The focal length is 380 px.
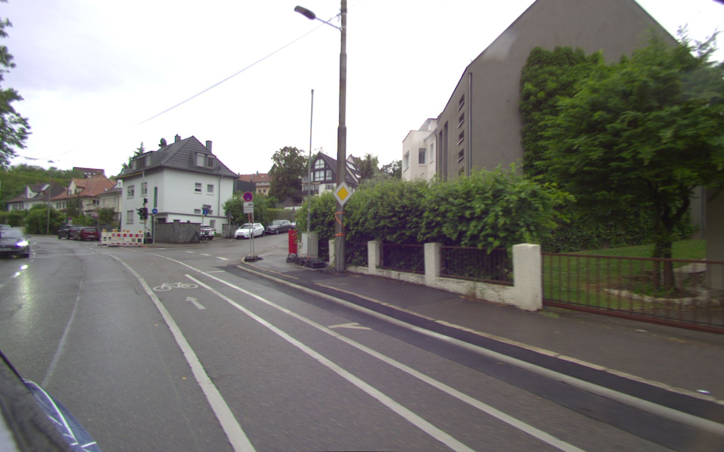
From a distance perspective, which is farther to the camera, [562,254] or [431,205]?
[431,205]

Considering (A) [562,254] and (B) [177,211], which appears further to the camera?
(B) [177,211]

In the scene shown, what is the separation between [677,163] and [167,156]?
149 ft

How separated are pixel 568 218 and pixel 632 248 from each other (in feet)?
30.8

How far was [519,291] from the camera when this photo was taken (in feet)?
23.0

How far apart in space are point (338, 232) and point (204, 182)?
34393mm

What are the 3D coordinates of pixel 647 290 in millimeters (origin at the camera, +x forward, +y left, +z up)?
(8652, -6701, -1470)

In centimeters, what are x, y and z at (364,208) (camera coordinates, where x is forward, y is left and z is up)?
(1124, -23, 49)

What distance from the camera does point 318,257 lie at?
547 inches

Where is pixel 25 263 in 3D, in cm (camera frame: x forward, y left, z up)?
(1650, 1452, -163)

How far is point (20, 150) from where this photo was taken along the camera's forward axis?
112ft

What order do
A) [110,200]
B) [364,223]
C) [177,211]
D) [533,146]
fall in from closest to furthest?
[364,223]
[533,146]
[177,211]
[110,200]

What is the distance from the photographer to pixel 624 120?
808 centimetres

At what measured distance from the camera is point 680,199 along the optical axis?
8.40 m

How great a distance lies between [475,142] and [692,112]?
30.0ft

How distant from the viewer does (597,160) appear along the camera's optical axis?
843 centimetres

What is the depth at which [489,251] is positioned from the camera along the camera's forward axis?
8840 mm

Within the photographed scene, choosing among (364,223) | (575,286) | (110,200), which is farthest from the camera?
(110,200)

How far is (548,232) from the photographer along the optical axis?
747cm

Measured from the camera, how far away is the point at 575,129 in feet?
31.9

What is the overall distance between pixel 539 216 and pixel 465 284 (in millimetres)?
1991

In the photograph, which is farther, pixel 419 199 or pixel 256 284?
pixel 256 284

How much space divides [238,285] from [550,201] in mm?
7749
